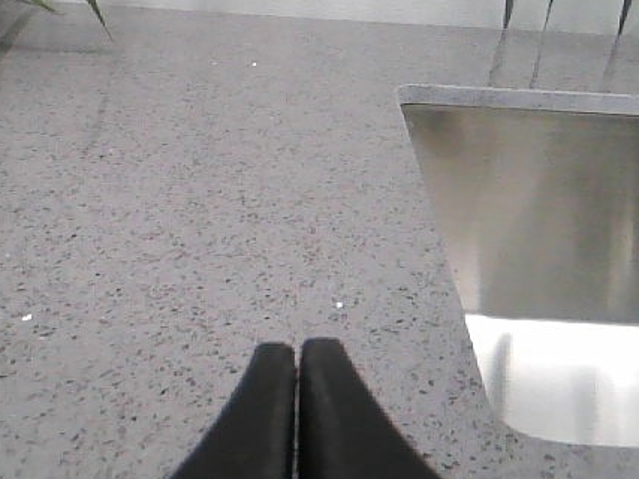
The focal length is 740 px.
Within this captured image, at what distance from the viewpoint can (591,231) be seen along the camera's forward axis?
2.022ft

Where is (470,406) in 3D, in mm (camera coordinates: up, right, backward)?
(-57, 52, -260)

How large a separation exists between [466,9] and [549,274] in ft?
0.861

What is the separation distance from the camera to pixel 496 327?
617mm

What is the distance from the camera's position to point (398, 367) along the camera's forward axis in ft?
0.899

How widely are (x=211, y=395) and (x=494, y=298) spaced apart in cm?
41.7

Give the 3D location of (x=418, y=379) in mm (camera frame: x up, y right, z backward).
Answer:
(-50, 35, -269)

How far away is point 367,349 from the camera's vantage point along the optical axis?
0.281m

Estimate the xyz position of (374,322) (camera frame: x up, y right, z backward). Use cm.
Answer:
(-3.3, 2.2, -29.5)

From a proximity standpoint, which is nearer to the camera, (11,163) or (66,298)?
(66,298)

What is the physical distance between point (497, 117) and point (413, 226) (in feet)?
0.768

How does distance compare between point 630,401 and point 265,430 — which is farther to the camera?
point 630,401

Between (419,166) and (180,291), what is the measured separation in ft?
0.633

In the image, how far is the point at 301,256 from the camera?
0.332 m

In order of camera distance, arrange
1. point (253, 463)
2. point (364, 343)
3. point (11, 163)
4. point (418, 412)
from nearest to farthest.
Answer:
1. point (253, 463)
2. point (418, 412)
3. point (364, 343)
4. point (11, 163)

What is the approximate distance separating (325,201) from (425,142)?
211mm

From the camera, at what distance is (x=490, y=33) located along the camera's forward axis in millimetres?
685

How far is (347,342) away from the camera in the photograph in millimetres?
283

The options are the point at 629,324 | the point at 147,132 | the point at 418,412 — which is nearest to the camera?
the point at 418,412

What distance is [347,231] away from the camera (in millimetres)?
354

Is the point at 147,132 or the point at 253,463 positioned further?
the point at 147,132

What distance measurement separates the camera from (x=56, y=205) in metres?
0.357

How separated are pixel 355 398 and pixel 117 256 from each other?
0.244m
